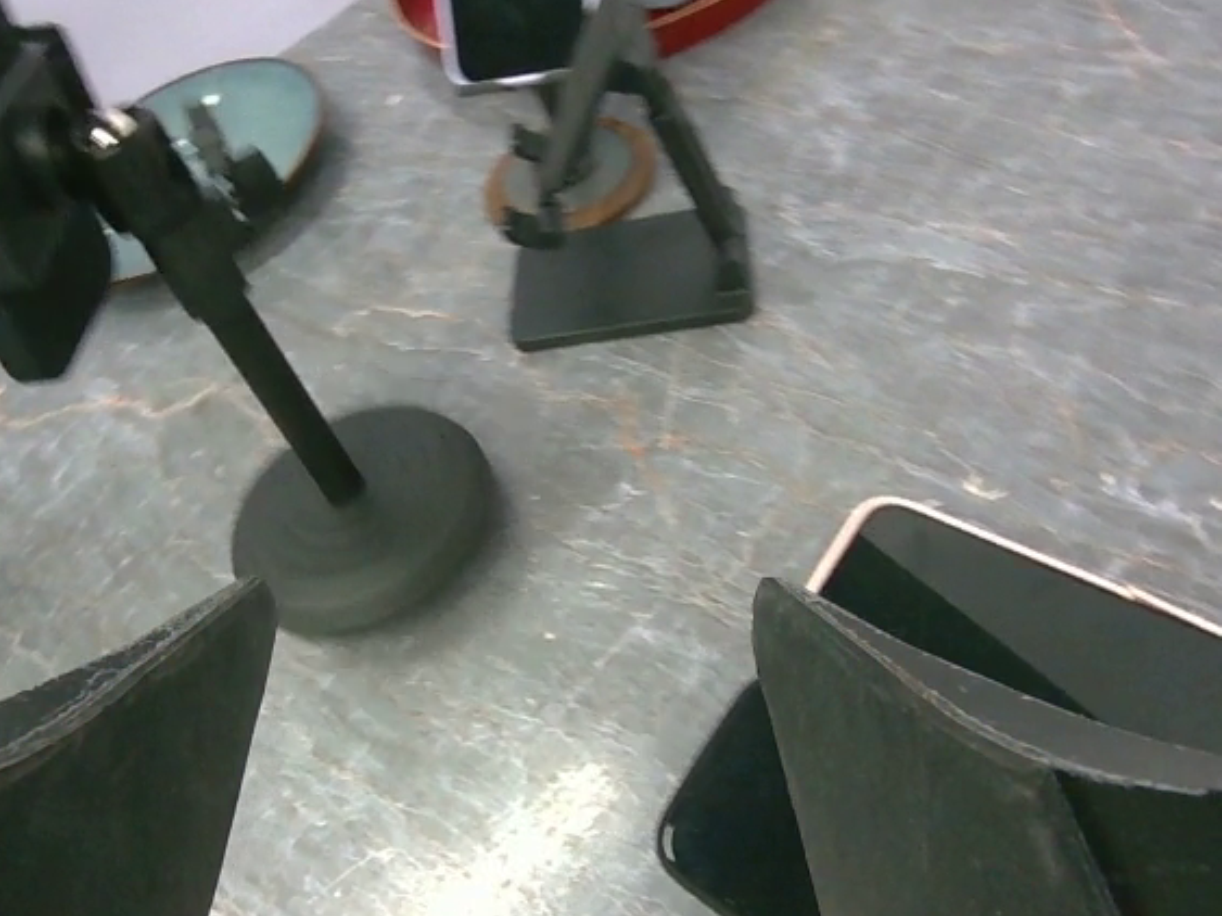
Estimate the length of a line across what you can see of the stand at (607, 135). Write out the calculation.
True size ~ 13.2 cm
Endpoints: (591, 20), (636, 336)
Apparent size = sqrt((636 - 591)**2 + (336 - 20)**2) = 319 px
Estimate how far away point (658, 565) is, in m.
0.325
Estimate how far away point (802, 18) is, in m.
0.479
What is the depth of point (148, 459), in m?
0.441
